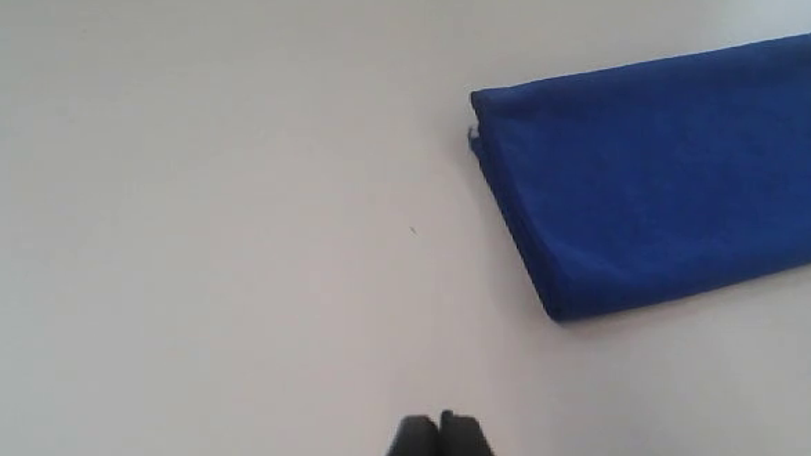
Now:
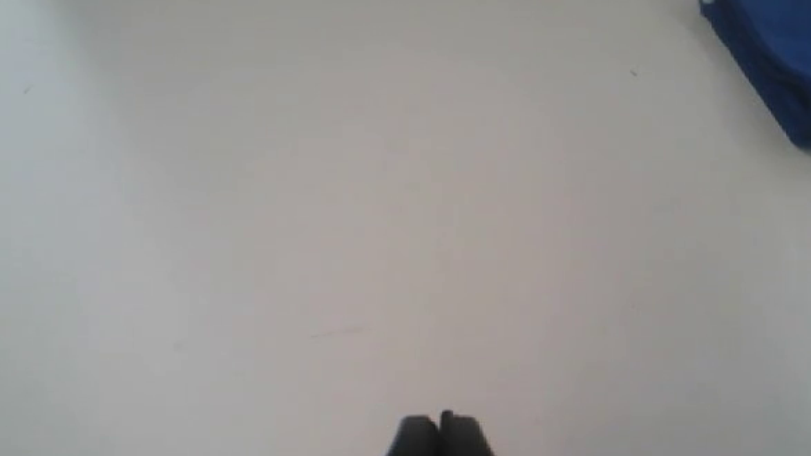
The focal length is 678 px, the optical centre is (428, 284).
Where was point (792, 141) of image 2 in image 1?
[547, 311]
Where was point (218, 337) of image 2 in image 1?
out of view
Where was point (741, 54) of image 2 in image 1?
[504, 208]
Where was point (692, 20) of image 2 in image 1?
[462, 157]
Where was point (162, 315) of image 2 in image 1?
out of view
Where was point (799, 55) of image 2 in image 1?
[549, 221]
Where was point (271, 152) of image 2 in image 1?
[61, 369]
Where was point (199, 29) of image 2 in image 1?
out of view
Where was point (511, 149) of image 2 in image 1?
[308, 340]
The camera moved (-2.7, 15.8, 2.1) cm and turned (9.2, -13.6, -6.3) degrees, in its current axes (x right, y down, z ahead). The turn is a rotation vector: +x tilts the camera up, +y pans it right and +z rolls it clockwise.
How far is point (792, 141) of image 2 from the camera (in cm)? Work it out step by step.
Same point in image 1: (547, 311)
Lens distortion: small
Without the rotation = (547, 311) rotated by (-9.2, 13.6, 6.3) degrees = (718, 452)
Parallax in y = 452 - 141 = 311 px
Pixels from centre = 452 - 284 = 168 px
Depth = (focal length · move down - pixels from centre · move ahead) / parallax = (678 · 15.8 - 168 · 2.1) / 311 = (10712.4 - 352.8) / 311 = 10359.6 / 311 = 33.3 cm
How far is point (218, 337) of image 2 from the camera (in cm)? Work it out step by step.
Same point in image 1: out of view, so can't triangulate
Estimated depth ≈ 28.0 cm
